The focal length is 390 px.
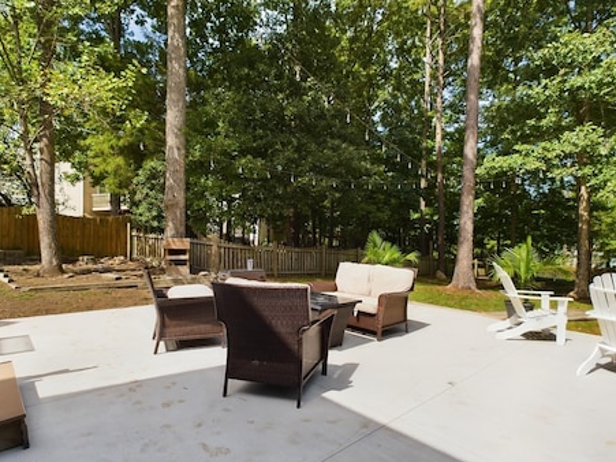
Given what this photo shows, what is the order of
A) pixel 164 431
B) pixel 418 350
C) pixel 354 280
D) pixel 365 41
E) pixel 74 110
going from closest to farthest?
pixel 164 431, pixel 418 350, pixel 354 280, pixel 74 110, pixel 365 41

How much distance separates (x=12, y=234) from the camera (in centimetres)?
1225

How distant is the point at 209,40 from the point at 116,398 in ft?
46.4

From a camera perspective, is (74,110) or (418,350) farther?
(74,110)

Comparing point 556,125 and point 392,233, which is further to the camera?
point 392,233

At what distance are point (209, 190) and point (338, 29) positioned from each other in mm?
8490

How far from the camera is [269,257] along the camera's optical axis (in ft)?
40.6

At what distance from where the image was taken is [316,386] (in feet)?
11.1

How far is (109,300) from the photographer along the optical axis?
282 inches

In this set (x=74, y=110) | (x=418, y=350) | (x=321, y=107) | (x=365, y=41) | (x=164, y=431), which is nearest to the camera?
(x=164, y=431)

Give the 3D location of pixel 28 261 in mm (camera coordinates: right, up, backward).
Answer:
(-8413, -930, -11722)

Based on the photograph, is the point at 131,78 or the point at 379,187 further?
the point at 379,187

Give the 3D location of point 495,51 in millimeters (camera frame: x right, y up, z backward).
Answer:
(6122, 5863, -12522)

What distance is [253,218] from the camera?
13.4 metres

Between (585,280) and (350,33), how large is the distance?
12753 millimetres

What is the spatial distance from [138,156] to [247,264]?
6.18m

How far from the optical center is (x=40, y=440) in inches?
94.7

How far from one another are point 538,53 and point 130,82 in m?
9.71

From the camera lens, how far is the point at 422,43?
1654 centimetres

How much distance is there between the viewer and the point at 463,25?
15.0 meters

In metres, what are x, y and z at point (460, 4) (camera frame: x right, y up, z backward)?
(6.06, 8.93, -15.16)

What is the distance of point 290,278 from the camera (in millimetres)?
12130

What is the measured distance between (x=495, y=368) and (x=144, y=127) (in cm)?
1215
